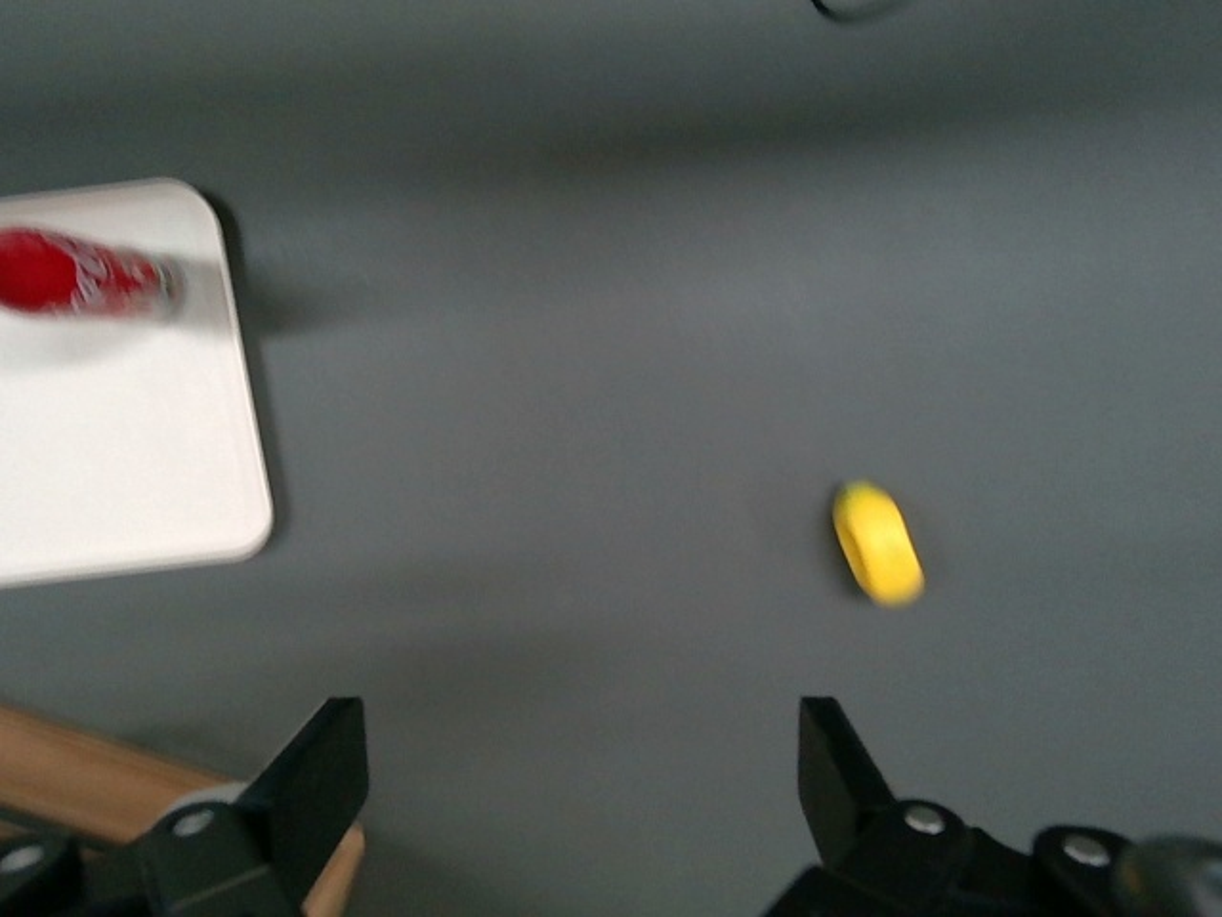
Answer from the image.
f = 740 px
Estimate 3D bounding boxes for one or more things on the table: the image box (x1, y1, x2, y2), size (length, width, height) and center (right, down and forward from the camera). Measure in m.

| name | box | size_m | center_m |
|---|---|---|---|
| yellow computer mouse | [832, 481, 924, 606] | [0.090, 0.045, 0.055] | [0.187, 0.060, 0.529] |

